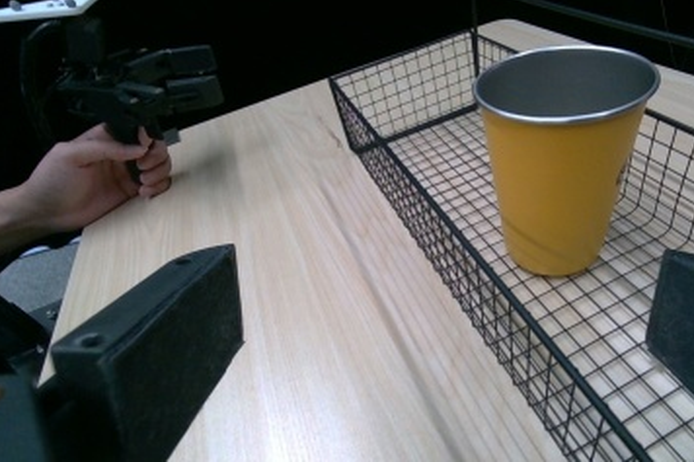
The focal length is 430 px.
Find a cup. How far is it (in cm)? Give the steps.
Pixel: (560, 96)
Opposite edges: (508, 251), (579, 46)
Apparent span = √((579 − 508)² + (251 − 46)²) = 217 px
Real span ≈ 12.2 cm
Depth = focal length × real span ÷ apparent span = 430 × 12.2 ÷ 217 = 24.2 cm
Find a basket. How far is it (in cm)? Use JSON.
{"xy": [527, 320], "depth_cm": 15.1}
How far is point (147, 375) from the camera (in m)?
0.061
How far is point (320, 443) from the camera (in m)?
0.213
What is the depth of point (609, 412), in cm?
12.2
